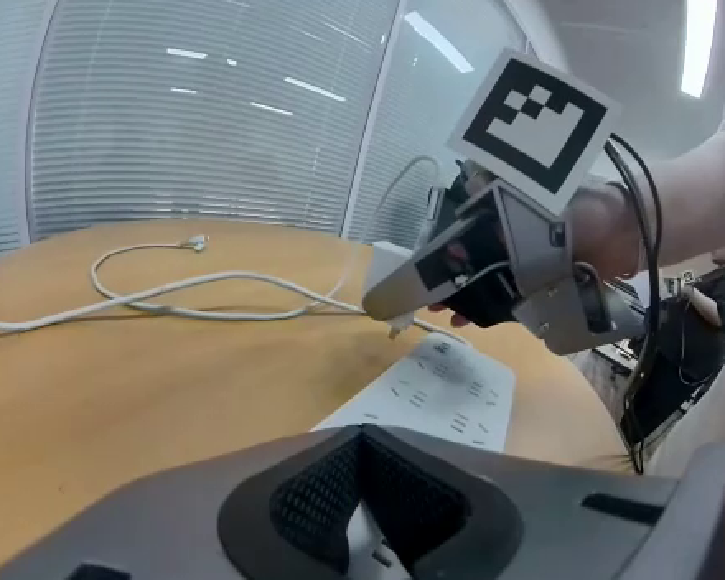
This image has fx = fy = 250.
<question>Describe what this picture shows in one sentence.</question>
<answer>A person's arm with a grey gripper device holds a white plug-like object above a white power strip on a wooden table, with a white cable lying nearby and window blinds behind.</answer>
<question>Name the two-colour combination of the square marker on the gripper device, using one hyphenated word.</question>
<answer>Black-and-white</answer>
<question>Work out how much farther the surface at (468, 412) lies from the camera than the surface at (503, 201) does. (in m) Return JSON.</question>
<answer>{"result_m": 0.021}</answer>
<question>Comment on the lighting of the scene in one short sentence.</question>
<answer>The room is brightly lit by overhead strip lights, which reflect in the glass.</answer>
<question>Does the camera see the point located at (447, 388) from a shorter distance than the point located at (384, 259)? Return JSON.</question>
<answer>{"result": true}</answer>
